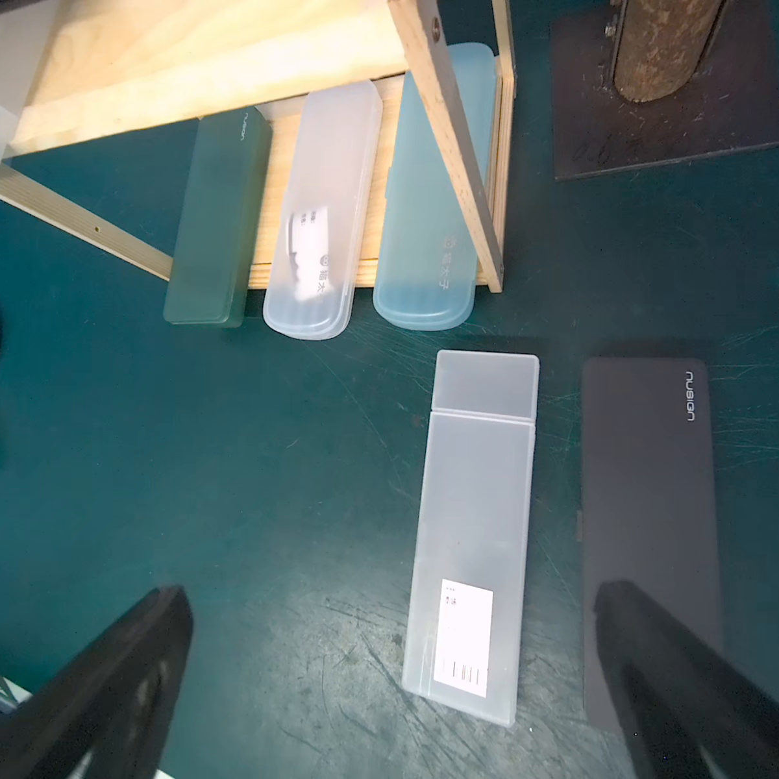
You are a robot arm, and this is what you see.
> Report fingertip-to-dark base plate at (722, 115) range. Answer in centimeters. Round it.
Approximately 39 cm.
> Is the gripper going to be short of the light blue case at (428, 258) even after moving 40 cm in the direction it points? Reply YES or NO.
NO.
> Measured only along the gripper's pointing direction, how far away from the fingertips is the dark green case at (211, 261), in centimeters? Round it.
Approximately 33 cm.
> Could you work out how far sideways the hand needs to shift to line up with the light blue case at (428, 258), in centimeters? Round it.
3 cm right.
